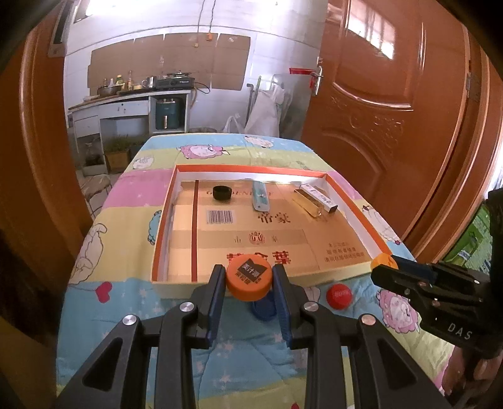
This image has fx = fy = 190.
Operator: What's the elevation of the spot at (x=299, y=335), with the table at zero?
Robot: approximately 4.1 inches
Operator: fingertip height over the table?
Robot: approximately 2.6 inches
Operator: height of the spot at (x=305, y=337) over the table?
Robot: approximately 4.1 inches
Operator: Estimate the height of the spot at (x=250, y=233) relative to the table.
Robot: approximately 0.0 inches
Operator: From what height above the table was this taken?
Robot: approximately 7.1 inches
